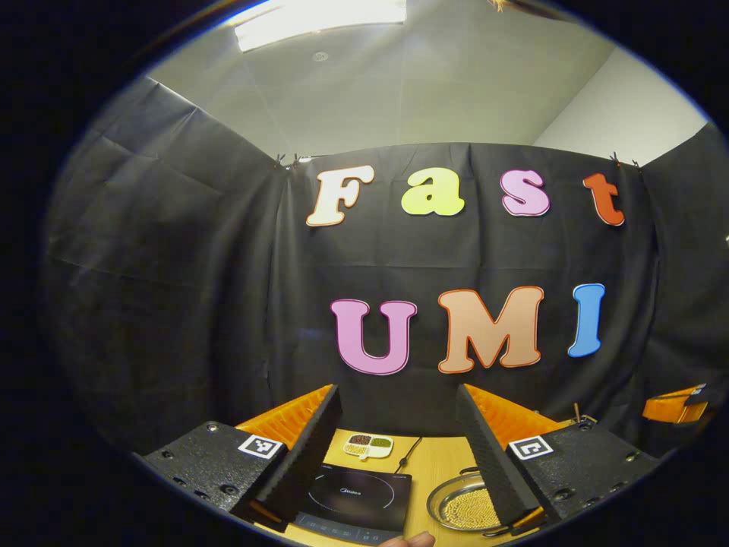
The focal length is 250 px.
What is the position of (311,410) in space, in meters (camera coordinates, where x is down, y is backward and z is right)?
(0.083, -0.110, -0.032)

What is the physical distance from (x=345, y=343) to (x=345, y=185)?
71.3 cm

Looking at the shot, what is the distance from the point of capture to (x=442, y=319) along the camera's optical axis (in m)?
0.698

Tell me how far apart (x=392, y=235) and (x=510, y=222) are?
1.348 ft

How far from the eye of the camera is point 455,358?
0.662 meters

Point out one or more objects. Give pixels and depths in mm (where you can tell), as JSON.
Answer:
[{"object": "bench", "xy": [435, 463]}, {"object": "black induction cooktop", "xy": [358, 497]}, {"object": "pot", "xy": [468, 506]}, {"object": "small divided dish", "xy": [367, 446], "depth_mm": 621}]

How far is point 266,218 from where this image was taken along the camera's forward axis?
0.987 meters

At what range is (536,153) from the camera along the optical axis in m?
0.711

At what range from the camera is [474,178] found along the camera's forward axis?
0.773 meters

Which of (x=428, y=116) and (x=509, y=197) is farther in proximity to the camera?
(x=428, y=116)

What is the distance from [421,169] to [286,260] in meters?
0.676

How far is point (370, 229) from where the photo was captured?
2.810 ft

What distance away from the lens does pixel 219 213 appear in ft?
2.468

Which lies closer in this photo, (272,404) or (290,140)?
(272,404)

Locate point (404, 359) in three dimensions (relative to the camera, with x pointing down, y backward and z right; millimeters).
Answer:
(311, -718, 120)

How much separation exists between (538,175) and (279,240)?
1.102 metres

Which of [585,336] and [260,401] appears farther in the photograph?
[260,401]

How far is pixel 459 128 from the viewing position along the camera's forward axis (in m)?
1.750
